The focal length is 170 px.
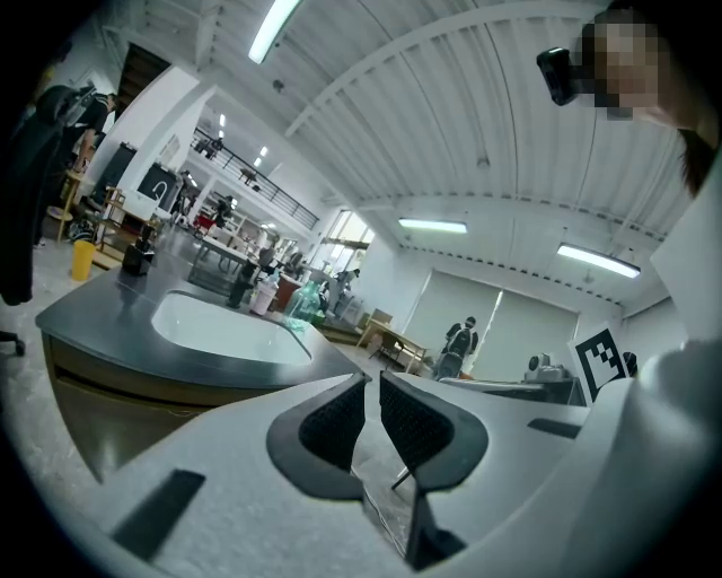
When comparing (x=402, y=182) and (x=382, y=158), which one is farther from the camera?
(x=402, y=182)

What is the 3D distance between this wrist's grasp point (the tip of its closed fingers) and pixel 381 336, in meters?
3.764

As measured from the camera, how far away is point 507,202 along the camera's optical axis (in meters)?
1.614

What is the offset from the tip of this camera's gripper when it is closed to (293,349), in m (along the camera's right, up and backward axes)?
(-0.253, -0.154, -0.422)

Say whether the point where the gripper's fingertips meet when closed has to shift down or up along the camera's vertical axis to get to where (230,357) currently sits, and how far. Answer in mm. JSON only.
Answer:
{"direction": "down", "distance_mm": 92}

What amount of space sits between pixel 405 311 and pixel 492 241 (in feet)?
8.230

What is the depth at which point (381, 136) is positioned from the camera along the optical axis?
168.8 centimetres

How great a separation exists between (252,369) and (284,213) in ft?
22.010

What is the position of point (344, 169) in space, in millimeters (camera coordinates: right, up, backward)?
(-388, 2106, -2656)

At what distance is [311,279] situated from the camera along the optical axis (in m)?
0.704

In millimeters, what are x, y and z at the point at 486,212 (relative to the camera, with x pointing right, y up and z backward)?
(1611, 1014, -1896)

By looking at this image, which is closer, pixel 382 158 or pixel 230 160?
pixel 382 158

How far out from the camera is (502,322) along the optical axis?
115.99 inches

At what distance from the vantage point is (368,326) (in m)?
3.809

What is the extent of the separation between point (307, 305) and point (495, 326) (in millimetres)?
3802

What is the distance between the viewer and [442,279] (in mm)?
3989

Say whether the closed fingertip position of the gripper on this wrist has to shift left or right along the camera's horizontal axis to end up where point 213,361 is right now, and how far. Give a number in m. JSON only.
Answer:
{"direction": "left", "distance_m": 0.298}

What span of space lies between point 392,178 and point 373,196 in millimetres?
764

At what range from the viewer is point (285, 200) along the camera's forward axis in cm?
553.9

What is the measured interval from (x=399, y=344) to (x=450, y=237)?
240.0cm

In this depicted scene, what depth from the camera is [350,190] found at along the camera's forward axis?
3100mm

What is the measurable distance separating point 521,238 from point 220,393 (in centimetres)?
333.7

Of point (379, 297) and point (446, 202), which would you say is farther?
point (379, 297)

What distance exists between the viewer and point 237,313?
51.7 cm

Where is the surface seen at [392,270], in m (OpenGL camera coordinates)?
(0.721, 0.507, -4.746)

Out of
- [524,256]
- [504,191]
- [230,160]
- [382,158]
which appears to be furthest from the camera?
[230,160]

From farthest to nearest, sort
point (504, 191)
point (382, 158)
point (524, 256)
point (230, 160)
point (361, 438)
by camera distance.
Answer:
point (230, 160) > point (524, 256) > point (382, 158) > point (504, 191) > point (361, 438)
